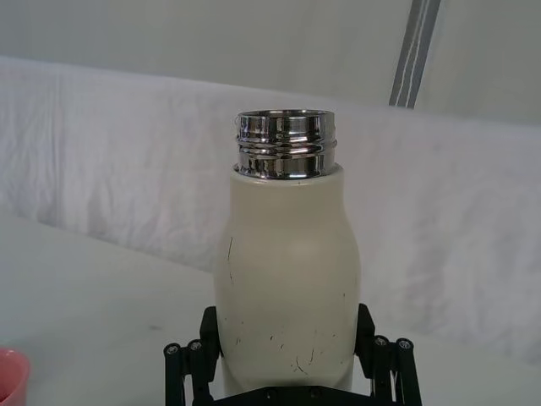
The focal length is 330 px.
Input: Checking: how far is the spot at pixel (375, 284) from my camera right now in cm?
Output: 56.0cm
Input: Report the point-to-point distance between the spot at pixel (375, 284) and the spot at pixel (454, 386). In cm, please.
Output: 19.6cm
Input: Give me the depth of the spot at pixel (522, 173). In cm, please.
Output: 46.5cm
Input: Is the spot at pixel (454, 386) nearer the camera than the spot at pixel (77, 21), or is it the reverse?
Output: The spot at pixel (454, 386)
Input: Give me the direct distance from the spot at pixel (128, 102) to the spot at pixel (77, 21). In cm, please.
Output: 48.3cm
